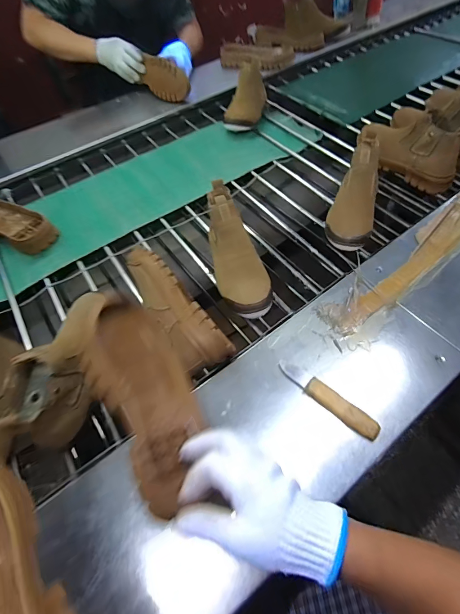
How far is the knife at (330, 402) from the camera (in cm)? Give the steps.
Edges: (279, 364), (378, 435)
Actual size across the line of sight ≈ 17.8 cm
Apparent size = √((378 − 279)² + (435 − 364)²) = 122 px
Focal length ≈ 350 px
Depth = focal length × actual size / apparent size = 350 × 17.8 / 122 = 51.1 cm
